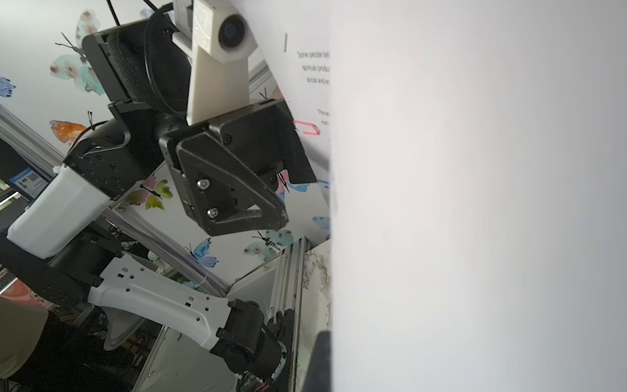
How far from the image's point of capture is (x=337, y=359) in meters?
0.065

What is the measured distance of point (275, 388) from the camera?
21.21 inches

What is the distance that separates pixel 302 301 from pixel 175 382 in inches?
15.47

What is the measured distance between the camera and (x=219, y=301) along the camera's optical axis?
51.1cm

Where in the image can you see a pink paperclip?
(306, 129)

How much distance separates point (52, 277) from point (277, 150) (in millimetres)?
365

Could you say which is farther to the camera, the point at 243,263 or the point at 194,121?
the point at 243,263

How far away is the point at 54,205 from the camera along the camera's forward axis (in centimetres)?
31.0

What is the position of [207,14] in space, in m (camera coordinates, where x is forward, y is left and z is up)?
(0.145, 0.053, 0.085)

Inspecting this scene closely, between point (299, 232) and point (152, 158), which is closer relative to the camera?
point (152, 158)

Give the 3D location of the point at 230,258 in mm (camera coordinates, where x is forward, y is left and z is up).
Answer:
(849, 232, -165)

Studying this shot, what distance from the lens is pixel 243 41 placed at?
166mm

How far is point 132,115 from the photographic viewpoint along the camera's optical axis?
250 mm

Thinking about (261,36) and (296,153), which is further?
(296,153)

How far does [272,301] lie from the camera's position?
0.715 m

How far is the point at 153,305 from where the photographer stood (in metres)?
0.450

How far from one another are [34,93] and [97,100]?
4.52 inches

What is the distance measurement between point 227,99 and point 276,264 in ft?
2.177
